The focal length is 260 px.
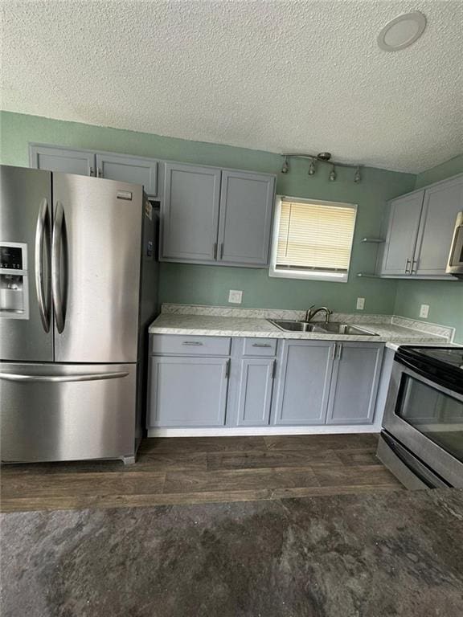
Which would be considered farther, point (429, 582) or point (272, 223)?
point (272, 223)

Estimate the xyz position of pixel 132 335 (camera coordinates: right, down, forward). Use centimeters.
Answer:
(-65, 18, 168)

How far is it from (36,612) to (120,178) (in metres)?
2.32

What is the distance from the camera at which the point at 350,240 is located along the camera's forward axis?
2.62 m

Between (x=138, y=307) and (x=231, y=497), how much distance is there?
52.3 inches

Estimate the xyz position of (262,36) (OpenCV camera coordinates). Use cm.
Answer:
(15, -135, 127)

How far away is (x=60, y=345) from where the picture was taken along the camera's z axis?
159 centimetres

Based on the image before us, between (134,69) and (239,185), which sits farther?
(239,185)

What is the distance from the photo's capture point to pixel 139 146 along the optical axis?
2246mm

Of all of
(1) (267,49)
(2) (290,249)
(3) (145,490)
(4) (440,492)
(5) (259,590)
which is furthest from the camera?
(2) (290,249)

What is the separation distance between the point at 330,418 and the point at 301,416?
0.27 m

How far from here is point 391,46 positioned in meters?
1.27

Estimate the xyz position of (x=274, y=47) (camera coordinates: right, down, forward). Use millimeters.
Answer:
(223, -1351, 1323)

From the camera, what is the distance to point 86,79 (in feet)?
5.40

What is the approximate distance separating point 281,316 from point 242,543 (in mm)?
2293

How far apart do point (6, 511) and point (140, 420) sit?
811mm

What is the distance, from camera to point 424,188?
7.06 ft

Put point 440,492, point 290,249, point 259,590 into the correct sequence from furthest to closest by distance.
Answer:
point 290,249
point 440,492
point 259,590

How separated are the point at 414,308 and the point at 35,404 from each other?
324 centimetres

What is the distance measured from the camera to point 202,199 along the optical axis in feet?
6.97

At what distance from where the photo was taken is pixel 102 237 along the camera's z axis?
1.55 metres

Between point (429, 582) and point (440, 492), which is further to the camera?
point (440, 492)

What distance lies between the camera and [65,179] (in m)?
1.48
